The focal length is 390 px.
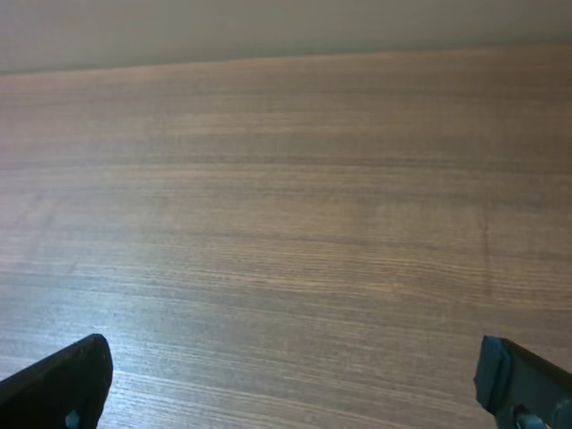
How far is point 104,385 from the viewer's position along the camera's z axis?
9.3cm

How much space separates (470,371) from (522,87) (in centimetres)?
35.0

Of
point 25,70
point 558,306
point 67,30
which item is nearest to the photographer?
point 558,306

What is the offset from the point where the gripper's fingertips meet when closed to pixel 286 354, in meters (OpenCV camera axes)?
(-0.003, 0.070, 0.195)

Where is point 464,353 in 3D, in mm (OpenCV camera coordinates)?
(126, 98, 268)

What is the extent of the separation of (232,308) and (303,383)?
0.085 m

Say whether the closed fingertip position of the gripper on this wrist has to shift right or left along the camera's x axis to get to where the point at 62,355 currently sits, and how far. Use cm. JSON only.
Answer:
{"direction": "left", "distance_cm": 4.9}

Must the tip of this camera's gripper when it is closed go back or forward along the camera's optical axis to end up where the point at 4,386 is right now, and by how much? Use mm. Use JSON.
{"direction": "back", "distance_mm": 27}

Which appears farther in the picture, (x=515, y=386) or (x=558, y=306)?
(x=558, y=306)

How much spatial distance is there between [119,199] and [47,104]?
288 millimetres

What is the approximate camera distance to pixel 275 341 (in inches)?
11.74

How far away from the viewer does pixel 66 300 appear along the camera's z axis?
1.169ft

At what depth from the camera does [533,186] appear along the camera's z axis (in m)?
0.350

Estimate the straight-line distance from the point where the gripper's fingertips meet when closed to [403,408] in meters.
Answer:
0.199

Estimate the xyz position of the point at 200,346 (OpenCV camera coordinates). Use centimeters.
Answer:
(-6.6, 10.3, 30.6)

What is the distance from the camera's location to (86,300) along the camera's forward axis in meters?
0.352

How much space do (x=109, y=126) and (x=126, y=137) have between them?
43 millimetres

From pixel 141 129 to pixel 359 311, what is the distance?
377 mm

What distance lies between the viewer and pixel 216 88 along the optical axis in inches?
21.56

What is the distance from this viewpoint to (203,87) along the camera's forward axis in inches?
21.89

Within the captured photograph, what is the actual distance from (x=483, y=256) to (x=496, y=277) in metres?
0.020

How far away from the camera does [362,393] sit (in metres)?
0.264

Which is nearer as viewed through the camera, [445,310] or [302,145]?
[445,310]

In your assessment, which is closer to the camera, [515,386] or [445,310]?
[515,386]

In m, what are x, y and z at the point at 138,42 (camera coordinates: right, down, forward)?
(-0.231, -0.271, 0.614)

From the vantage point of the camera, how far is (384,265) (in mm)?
324

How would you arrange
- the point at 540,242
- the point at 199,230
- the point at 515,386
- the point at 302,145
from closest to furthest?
the point at 515,386 < the point at 540,242 < the point at 199,230 < the point at 302,145
